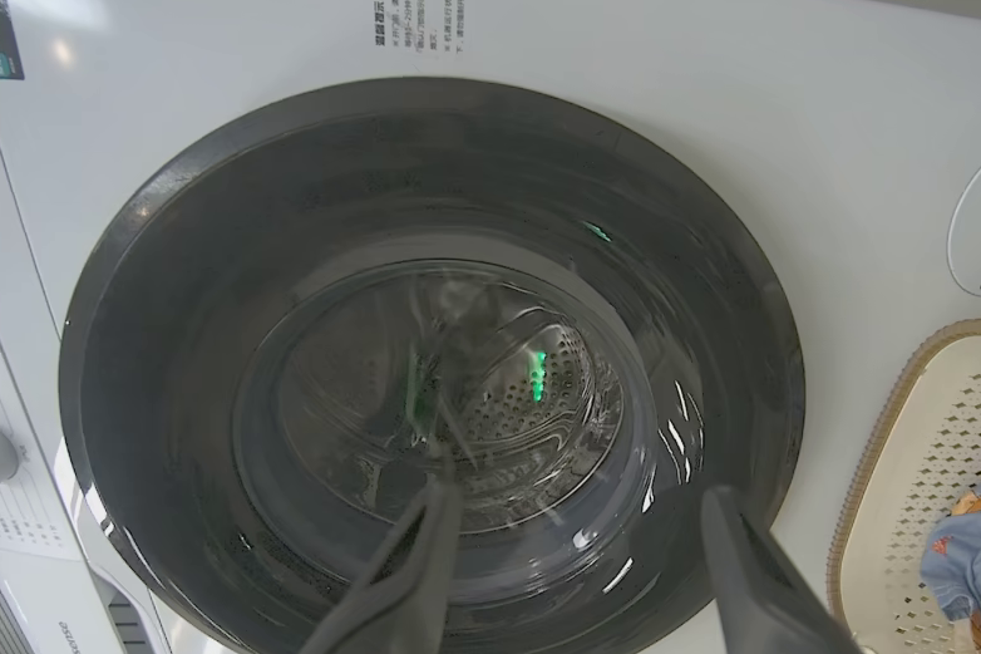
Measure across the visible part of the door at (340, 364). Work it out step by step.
Physical size ≈ 43.8 cm
Edge pixels: (71, 305), (795, 465)
Size in the image = √((795 - 71)² + (465 - 305)²) = 741 px
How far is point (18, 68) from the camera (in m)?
0.281
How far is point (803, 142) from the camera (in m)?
0.352
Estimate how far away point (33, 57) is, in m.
0.280
